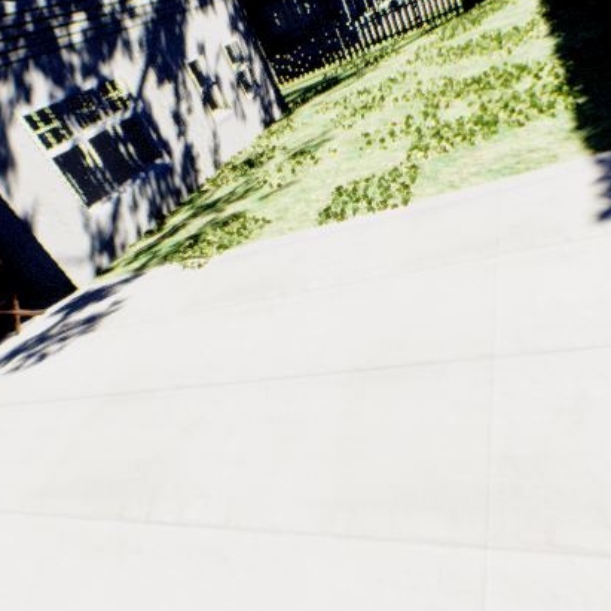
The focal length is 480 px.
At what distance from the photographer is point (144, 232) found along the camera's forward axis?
32.8 ft

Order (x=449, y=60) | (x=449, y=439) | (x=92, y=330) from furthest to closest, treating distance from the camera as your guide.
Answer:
(x=449, y=60)
(x=92, y=330)
(x=449, y=439)

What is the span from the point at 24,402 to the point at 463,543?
17.5ft

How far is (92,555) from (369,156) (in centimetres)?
665

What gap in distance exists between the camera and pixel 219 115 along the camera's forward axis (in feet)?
41.9

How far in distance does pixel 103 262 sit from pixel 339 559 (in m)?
8.02

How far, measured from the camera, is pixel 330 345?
4.01m

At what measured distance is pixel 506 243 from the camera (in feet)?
13.3

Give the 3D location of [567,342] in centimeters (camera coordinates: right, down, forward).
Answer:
(166, 23, 289)

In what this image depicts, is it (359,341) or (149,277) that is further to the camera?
(149,277)

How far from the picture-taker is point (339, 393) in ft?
11.4

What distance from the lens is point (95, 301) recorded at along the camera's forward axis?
25.5ft

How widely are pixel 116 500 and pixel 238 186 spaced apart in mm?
7526

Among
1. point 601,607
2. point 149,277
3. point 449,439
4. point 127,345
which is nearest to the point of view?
point 601,607

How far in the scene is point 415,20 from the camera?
18467mm

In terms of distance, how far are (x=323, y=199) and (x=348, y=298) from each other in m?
3.03

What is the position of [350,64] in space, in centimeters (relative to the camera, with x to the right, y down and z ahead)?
(187, -987, 1908)

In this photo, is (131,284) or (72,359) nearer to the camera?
(72,359)

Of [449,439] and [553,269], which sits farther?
[553,269]

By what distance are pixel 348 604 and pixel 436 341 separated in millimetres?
1814

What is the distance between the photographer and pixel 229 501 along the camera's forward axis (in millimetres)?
3133

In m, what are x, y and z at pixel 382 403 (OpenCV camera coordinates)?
(0.53, 0.66, 3.20)

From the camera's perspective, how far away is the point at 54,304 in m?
8.66
